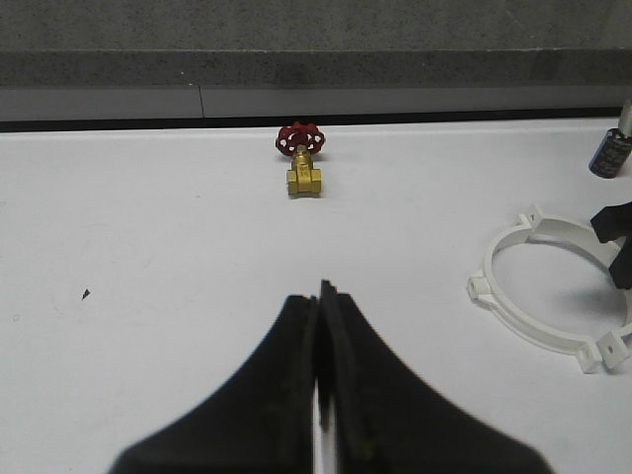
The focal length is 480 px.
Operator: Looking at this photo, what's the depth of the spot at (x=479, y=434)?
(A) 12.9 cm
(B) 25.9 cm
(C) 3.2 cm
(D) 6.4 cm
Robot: D
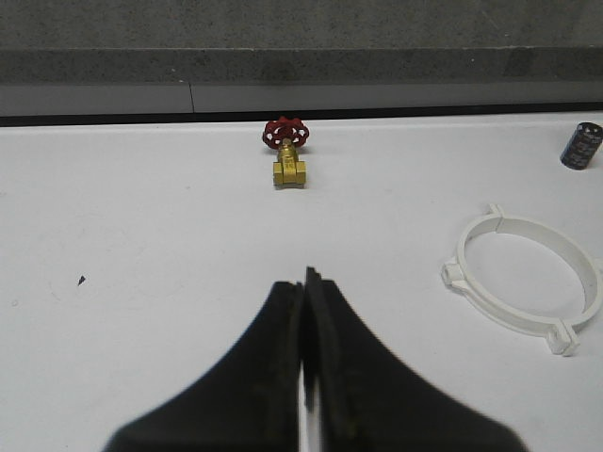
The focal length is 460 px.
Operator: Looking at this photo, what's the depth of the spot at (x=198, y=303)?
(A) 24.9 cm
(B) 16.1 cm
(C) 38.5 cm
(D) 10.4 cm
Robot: C
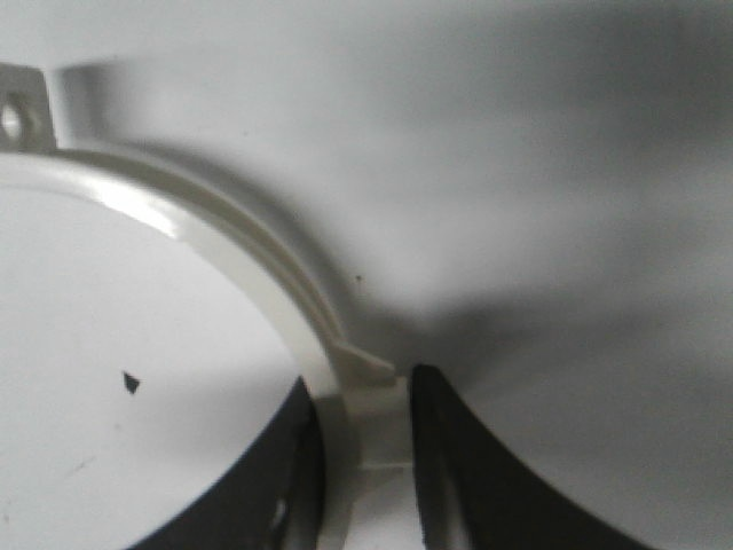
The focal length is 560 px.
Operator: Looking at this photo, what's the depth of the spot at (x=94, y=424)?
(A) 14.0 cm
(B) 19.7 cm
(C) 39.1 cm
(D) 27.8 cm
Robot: A
